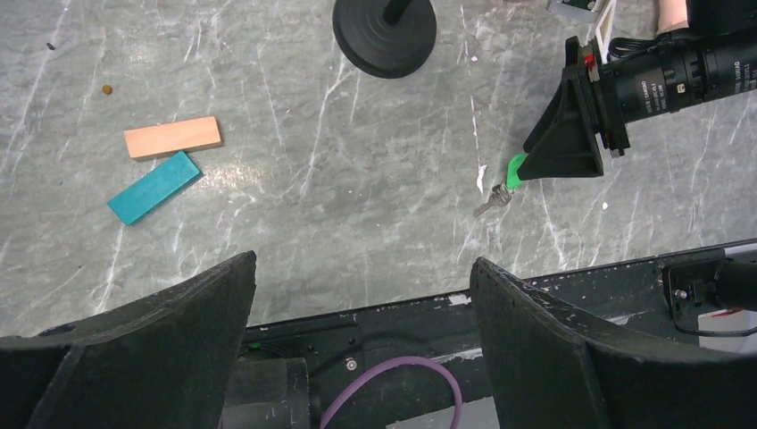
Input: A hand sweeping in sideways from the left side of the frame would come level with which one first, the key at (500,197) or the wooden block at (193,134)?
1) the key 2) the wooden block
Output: 2) the wooden block
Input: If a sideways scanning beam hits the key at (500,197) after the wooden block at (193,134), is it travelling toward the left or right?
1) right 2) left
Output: 1) right
